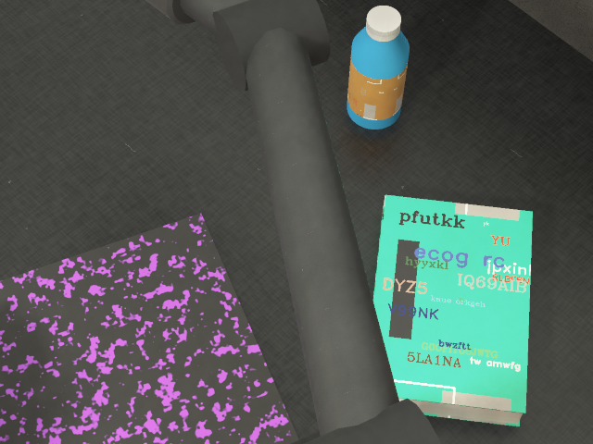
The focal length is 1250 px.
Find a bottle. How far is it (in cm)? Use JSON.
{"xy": [378, 70], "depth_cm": 110.1}
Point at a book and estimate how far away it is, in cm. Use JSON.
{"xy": [456, 306], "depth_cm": 105.1}
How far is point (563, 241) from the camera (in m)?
1.12
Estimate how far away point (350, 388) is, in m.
0.66
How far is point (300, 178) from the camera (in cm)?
76.0
